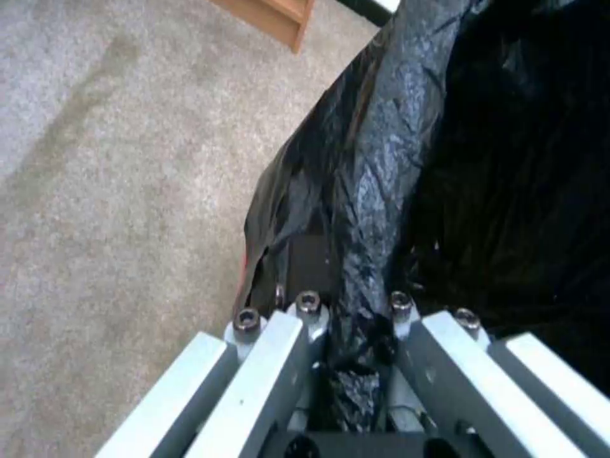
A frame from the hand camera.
### In this picture, how far from the camera is the point at x=147, y=201? Give it in cm.
Approx. 42.3 cm

### What's the z-distance of the point at x=109, y=116 from the camera? Give it in cm.
Approx. 45.4 cm

### Depth estimate for the point at x=203, y=296, please. Give it in cm.
Approx. 40.0 cm

### So how far away from us is the point at x=54, y=94 in this picture? Give it in cm.
Approx. 43.2 cm

### How far is the point at x=171, y=224 from me, looking through this camera? Give it in cm.
Approx. 42.4 cm

### what depth is the point at x=234, y=271 at
Give it in cm.
Approx. 43.4 cm

